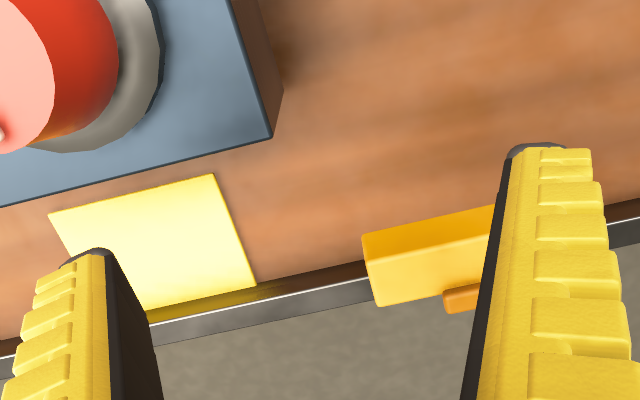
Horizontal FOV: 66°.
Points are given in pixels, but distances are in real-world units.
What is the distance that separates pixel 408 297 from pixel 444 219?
36 millimetres

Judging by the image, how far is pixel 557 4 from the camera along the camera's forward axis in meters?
0.259

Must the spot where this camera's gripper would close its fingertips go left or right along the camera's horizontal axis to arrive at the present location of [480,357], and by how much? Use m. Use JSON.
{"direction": "right", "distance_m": 0.026}

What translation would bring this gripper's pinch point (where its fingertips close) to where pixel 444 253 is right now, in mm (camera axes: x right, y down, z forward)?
(51, 9, 54)

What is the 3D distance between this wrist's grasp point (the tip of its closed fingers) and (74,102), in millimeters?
88

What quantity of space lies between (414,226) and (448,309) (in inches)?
1.43

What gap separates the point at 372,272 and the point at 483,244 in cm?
4.4

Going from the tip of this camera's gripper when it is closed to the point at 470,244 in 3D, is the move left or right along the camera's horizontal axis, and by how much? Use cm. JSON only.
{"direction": "right", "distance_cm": 6.1}

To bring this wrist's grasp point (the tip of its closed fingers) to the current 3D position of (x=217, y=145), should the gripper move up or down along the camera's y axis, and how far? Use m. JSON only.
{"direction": "up", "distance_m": 0.034}

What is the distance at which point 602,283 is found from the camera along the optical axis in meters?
0.077

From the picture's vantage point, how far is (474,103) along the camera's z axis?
11.11 inches

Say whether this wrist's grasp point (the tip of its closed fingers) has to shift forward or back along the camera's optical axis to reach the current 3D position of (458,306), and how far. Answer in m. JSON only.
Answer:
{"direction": "forward", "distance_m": 0.058}

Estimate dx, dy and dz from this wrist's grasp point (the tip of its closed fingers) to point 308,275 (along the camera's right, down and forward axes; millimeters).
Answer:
(-5, 38, 188)

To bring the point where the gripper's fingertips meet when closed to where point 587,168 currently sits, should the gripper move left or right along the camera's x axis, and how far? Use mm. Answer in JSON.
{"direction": "right", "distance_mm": 60}

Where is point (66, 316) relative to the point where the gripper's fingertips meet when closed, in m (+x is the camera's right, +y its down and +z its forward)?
(-0.054, 0.014, -0.031)

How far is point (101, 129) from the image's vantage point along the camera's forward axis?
7.56 inches

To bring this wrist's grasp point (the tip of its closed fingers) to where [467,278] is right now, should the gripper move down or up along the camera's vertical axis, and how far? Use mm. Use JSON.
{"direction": "down", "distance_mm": 20}

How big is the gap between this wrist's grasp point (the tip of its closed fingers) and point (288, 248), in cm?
18.6

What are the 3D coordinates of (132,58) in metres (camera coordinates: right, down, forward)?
(-0.068, -0.051, 0.180)

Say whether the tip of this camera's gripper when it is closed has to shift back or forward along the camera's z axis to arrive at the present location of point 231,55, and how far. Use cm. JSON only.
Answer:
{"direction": "forward", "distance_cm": 5.1}
